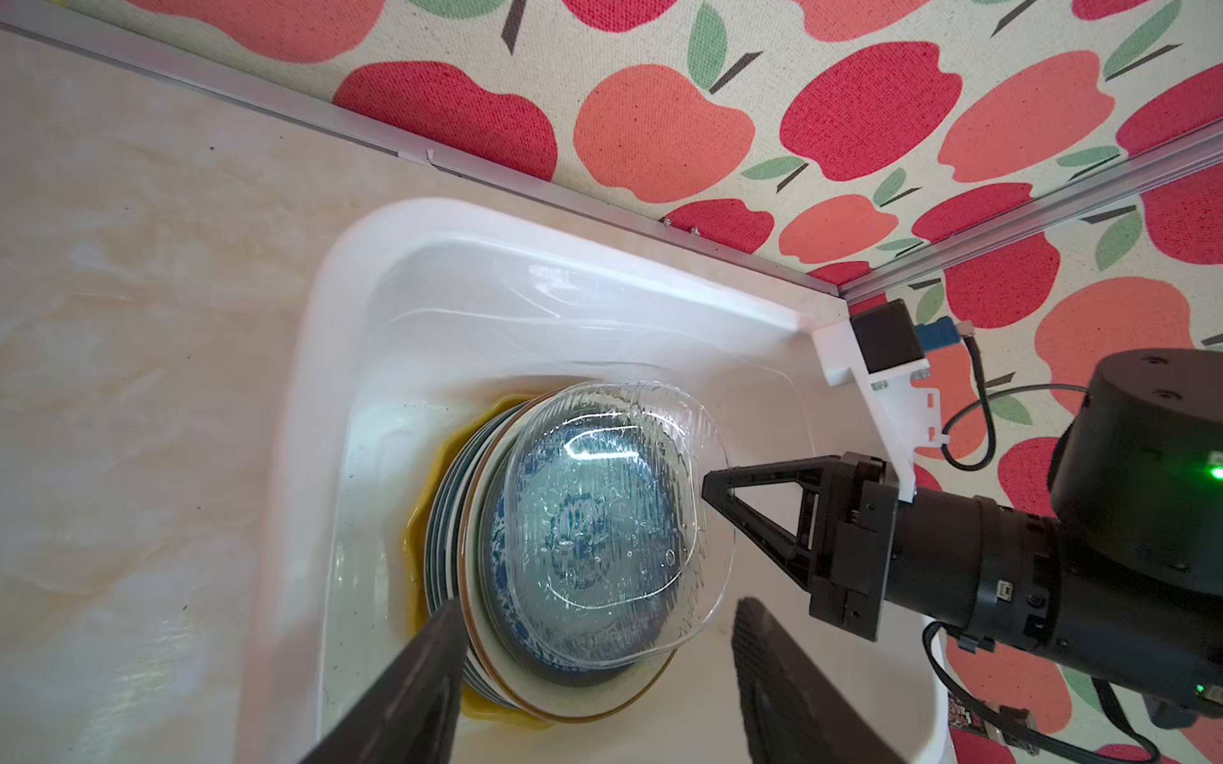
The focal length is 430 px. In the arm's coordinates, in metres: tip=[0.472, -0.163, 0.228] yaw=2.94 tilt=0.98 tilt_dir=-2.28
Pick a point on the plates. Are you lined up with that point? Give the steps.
Plates: pixel (448, 526)
Spot straight below the gripper: (412, 570)
Error right in the image ≈ 0.011 m
Error up in the image ≈ 0.021 m
Image right, in the arm's axes = (cos(yaw), sin(yaw)) = (cos(2.94), sin(2.94)) = (-0.980, 0.200)
Image up, in the arm's axes = (-sin(yaw), cos(yaw)) = (-0.200, -0.980)
Move = error right * image right + error up * image up = 0.011 * (-0.980, 0.200) + 0.021 * (-0.200, -0.980) = (-0.015, -0.018) m
Target = tip + move = (0.472, -0.163) + (-0.015, -0.018) = (0.457, -0.181) m
Length of the move = sqrt((-0.015)^2 + (-0.018)^2) = 0.023 m
Lined up (within 0.02 m)? 0.023 >= 0.02, so no
